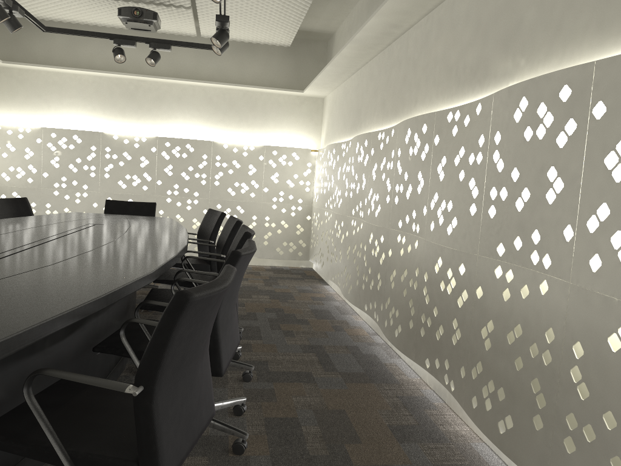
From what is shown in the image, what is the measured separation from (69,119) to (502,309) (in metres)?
5.38

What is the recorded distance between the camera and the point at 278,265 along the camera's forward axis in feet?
21.1

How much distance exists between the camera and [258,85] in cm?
620

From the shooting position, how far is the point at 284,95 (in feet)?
20.5

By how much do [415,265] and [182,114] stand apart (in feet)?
13.3

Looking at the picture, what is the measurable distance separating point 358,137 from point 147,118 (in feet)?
9.56

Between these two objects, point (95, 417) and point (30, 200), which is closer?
point (95, 417)

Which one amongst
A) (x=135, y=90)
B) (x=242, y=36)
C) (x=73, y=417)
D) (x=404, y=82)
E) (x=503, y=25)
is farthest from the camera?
(x=135, y=90)

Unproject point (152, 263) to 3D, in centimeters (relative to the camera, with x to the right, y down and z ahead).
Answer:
(-60, 12, 204)

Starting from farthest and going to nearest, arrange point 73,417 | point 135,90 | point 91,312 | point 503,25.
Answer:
point 135,90 > point 503,25 > point 91,312 > point 73,417

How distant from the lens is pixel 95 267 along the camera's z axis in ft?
6.14

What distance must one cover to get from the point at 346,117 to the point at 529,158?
3361 mm

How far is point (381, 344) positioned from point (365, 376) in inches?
24.8

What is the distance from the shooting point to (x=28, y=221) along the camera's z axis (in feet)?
10.6

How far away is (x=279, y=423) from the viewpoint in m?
2.24

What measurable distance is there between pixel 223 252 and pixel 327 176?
2.48 metres

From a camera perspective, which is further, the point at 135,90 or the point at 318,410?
the point at 135,90

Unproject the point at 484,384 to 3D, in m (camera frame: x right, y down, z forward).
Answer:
(0.67, 0.59, 2.07)

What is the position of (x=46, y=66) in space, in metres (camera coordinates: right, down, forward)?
(-2.76, -1.74, 5.61)

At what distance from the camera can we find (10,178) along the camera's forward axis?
5.73 metres

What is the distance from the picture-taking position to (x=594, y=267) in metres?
1.61

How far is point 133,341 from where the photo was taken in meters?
1.94

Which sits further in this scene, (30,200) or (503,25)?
(30,200)
